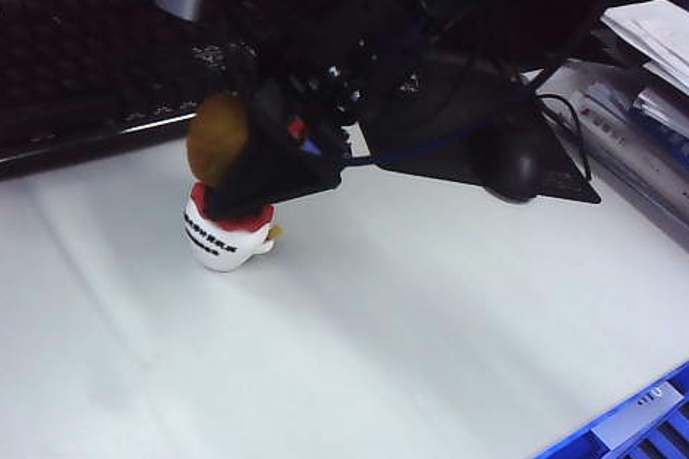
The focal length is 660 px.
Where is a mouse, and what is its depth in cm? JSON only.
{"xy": [507, 151], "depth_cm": 61.5}
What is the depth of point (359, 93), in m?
0.329
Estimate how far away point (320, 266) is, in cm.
46.6
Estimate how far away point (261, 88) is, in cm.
32.3
